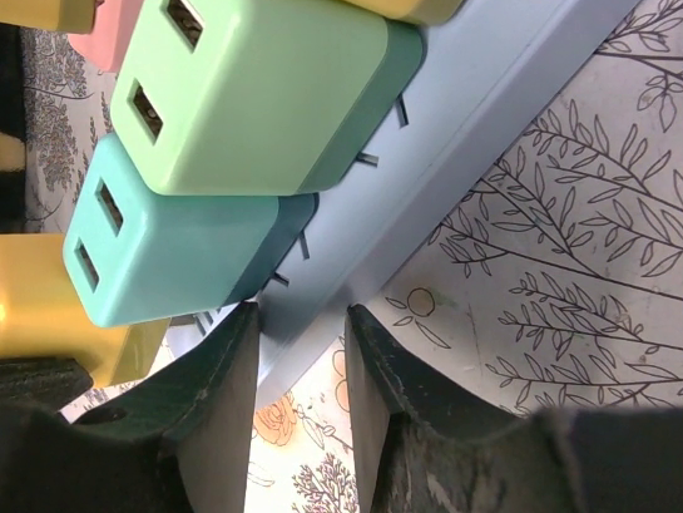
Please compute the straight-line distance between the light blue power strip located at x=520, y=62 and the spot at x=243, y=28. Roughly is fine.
It's about 5 cm.

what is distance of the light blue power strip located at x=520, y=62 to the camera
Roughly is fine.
9 cm.

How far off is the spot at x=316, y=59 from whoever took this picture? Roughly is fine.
9 cm or so.

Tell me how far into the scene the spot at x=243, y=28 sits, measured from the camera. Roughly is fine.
Roughly 7 cm from the viewpoint.

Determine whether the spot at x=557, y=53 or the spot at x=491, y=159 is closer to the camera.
The spot at x=557, y=53.

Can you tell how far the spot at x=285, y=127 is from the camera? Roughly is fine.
Depth: 9 cm.

